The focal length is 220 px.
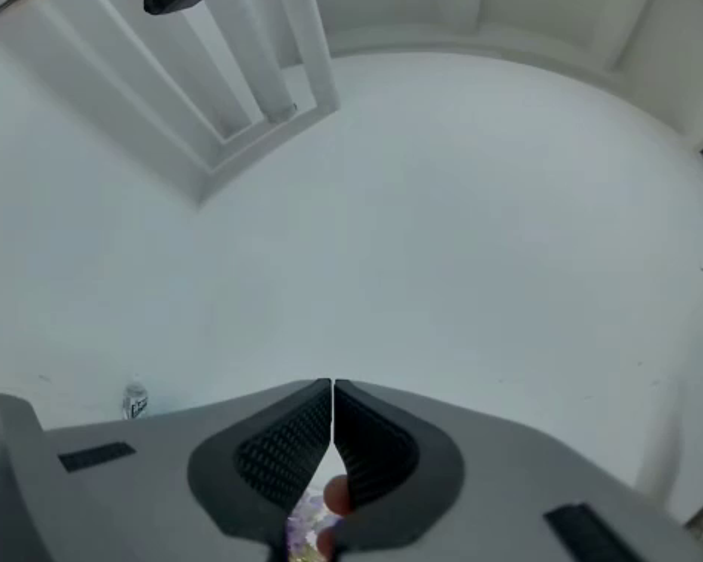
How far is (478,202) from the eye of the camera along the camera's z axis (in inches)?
22.61

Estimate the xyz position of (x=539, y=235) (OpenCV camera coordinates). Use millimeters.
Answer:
(528, -124, 525)

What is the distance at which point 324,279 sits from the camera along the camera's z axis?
58.8 centimetres

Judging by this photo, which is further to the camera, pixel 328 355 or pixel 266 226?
pixel 266 226

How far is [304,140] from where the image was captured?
2.409 feet

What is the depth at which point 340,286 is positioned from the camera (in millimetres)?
576

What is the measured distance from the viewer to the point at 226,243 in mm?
669

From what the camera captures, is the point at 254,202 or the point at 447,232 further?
the point at 254,202

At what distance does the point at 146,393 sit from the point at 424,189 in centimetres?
103.6

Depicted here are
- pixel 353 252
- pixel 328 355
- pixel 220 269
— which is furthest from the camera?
pixel 220 269

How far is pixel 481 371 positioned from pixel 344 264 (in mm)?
430

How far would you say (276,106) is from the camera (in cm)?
72.9

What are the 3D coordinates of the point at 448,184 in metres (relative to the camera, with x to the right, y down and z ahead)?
(0.287, -0.280, 0.602)

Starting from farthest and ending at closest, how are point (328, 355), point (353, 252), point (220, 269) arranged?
point (220, 269) > point (353, 252) > point (328, 355)

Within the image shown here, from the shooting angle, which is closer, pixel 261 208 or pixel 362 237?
pixel 362 237

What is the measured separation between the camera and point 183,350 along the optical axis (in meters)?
0.598

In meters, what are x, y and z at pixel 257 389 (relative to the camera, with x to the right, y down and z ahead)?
(-0.249, 0.293, 0.540)

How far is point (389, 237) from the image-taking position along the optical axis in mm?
589

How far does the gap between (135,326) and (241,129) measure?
903 mm

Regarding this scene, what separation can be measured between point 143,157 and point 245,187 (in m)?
0.367

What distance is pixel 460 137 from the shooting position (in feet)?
2.095

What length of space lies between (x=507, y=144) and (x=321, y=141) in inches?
25.74

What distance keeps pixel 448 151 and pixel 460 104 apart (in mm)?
287
